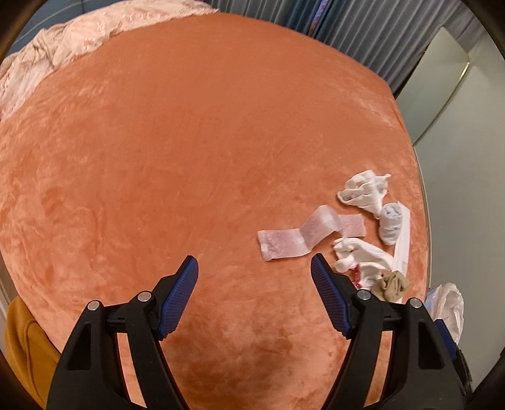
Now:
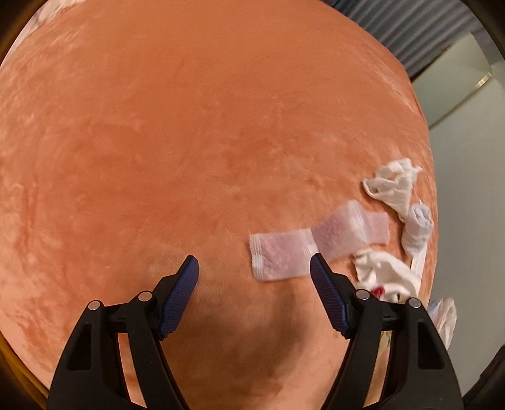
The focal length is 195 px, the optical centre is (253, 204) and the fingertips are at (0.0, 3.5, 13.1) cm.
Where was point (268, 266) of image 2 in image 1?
[271, 250]
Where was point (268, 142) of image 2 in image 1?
[265, 176]
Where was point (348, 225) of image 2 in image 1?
[320, 220]
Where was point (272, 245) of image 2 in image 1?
[273, 237]
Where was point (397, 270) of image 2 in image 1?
[369, 251]
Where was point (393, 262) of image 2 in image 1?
[365, 245]
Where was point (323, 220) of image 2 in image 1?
[305, 221]
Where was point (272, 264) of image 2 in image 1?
[273, 248]
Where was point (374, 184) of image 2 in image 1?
[345, 194]
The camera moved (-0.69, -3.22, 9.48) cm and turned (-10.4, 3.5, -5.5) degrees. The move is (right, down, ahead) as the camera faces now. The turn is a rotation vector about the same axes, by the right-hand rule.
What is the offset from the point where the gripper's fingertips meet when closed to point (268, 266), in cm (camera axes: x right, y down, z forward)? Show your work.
In image 1: (271, 250)
Lens distortion: small
Without the rotation = (271, 250) rotated by (10.4, -3.5, 5.5) degrees = (256, 215)
Parallax in y = 215 - 266 = -51 px
Pixels from centre = 215 - 204 = 11 px
Depth = (focal length * move down - pixels from centre * move ahead) / parallax = (195 * (-3.22) - 11 * 9.48) / (-51) = (-627.9 - 104.28) / (-51) = -732.18 / (-51) = 14.4 cm
Right of the camera: about 1.2 cm
Down from the camera: about 4.7 cm
From the fingertips = (right, down, depth) - fingertips = (1.2, 4.7, 14.4) - (0.0, 3.5, 13.1) = (1.2, 1.2, 1.3) cm
Is that point where the fingertips would close? maybe
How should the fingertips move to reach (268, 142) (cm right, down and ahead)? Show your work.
In image 1: (265, 176)
Lens distortion: small
Without the rotation = (265, 176) rotated by (10.4, -3.5, 5.5) degrees = (258, 139)
Parallax in x = 258 - 268 = -10 px
Pixels from centre = 258 - 253 = 5 px
Depth = (focal length * move right - pixels from centre * move ahead) / parallax = (195 * (-0.69) - 5 * 9.48) / (-10) = (-134.55 - 47.4) / (-10) = -181.95 / (-10) = 18.2 cm
Right of the camera: about 1.4 cm
Down from the camera: about -6.1 cm
From the fingertips = (right, down, depth) - fingertips = (1.4, -6.1, 18.2) - (0.0, 3.5, 13.1) = (1.4, -9.6, 5.1) cm
Is that point where the fingertips would close? no
